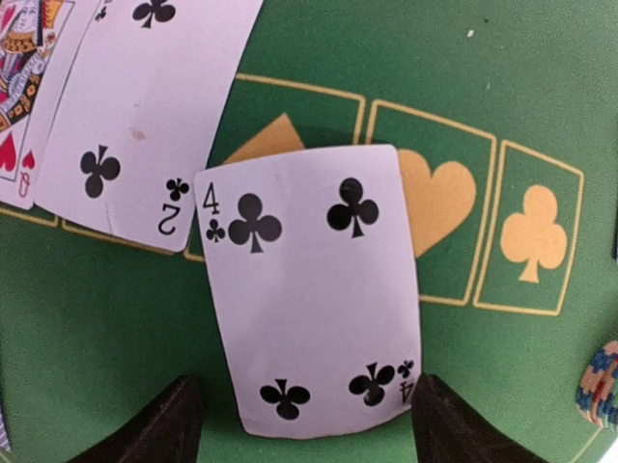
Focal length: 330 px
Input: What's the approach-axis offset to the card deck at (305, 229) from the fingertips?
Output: Around 15 mm forward.
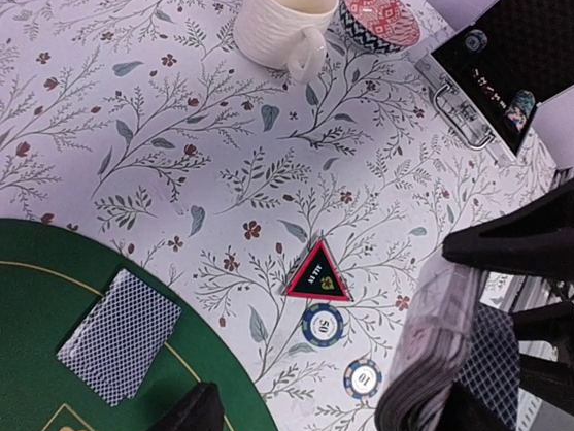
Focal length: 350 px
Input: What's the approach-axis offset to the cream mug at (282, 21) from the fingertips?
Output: Around 287 mm forward.
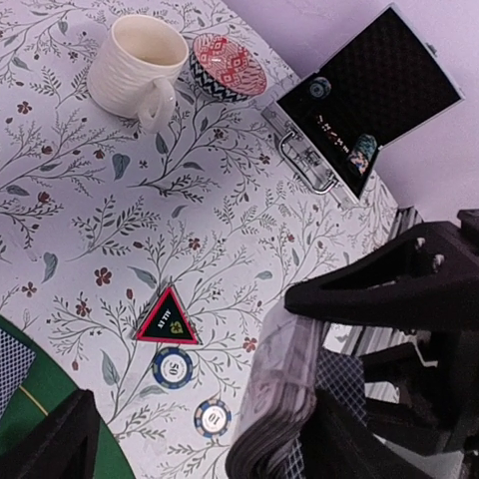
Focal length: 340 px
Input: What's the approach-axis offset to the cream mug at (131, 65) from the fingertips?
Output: Around 280 mm forward.
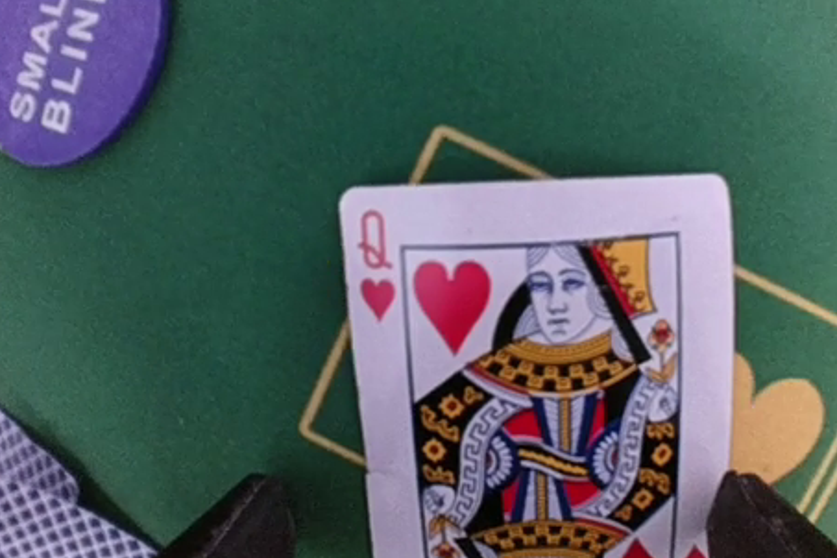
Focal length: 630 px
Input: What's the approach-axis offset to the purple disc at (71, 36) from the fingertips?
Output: Around 33 mm forward.
